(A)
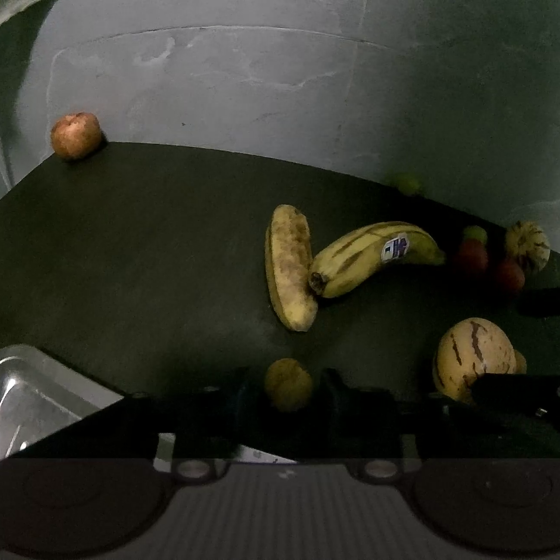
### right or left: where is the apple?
left

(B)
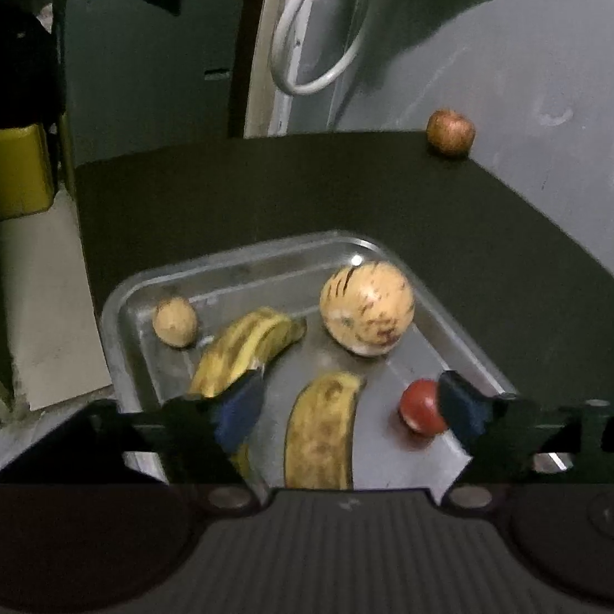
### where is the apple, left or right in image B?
right

